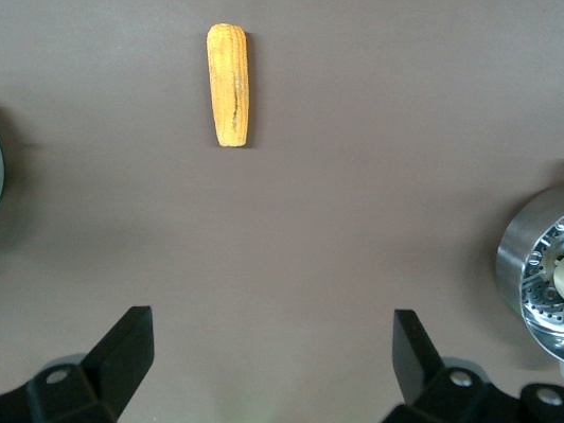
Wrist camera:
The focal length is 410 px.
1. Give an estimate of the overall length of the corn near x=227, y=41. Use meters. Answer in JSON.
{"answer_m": 0.151}
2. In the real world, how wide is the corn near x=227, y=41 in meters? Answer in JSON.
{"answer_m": 0.048}
